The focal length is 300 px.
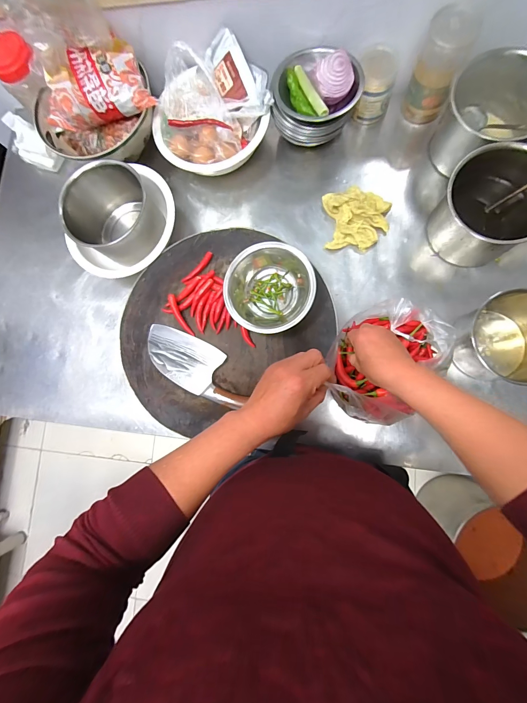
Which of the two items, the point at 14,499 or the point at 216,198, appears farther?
the point at 14,499

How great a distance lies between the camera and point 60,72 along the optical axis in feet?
1.90

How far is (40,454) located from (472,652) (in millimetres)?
1769

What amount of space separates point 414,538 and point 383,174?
0.68 meters

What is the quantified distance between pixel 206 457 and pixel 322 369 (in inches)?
6.89

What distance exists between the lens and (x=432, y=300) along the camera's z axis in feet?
1.99

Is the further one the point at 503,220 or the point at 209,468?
the point at 503,220

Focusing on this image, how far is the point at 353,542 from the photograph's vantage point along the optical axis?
259 mm

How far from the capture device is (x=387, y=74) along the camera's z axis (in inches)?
24.54

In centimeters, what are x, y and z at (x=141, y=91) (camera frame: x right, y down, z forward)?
(-23.8, -51.0, 59.1)

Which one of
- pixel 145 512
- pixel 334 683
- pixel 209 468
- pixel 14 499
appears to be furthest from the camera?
pixel 14 499

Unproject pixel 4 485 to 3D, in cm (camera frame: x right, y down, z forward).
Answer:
(-120.7, 62.2, 140.2)

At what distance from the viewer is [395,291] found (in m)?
0.62

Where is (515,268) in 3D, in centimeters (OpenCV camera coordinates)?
(49.2, -16.2, 58.9)

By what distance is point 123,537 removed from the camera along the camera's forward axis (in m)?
0.28

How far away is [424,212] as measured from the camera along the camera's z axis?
683 millimetres

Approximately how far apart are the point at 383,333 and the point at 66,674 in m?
0.44

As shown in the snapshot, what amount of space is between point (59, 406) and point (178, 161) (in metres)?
0.58

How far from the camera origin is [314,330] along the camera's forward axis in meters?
0.55

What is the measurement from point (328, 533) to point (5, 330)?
0.81 m

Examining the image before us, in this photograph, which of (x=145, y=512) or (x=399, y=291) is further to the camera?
(x=399, y=291)

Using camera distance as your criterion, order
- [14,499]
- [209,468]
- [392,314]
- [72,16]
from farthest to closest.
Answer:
[14,499] > [72,16] > [392,314] > [209,468]

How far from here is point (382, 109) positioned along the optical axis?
2.106ft
